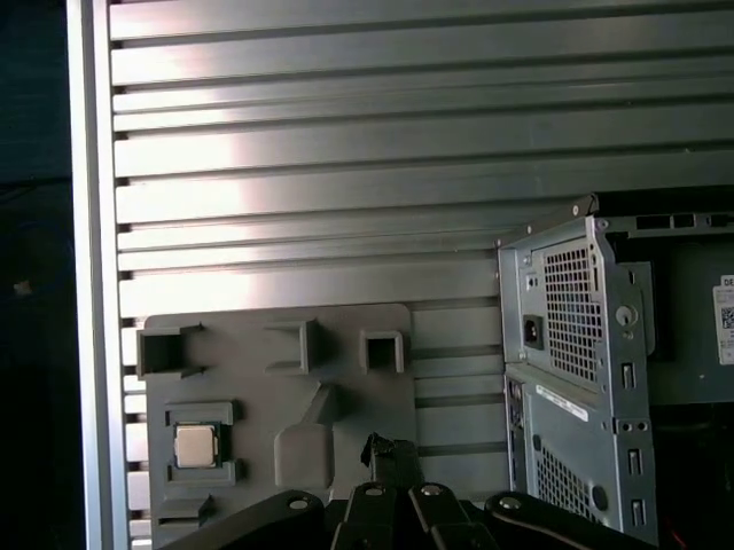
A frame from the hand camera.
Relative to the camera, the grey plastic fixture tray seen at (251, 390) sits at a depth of 36.7 centimeters.
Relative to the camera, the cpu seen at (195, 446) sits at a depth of 35.3 centimeters.
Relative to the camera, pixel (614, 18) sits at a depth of 37.9 centimeters.
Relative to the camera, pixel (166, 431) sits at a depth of 36.6 centimeters.
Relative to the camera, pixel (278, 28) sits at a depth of 38.5 centimeters.
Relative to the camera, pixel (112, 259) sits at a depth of 38.0 centimeters.
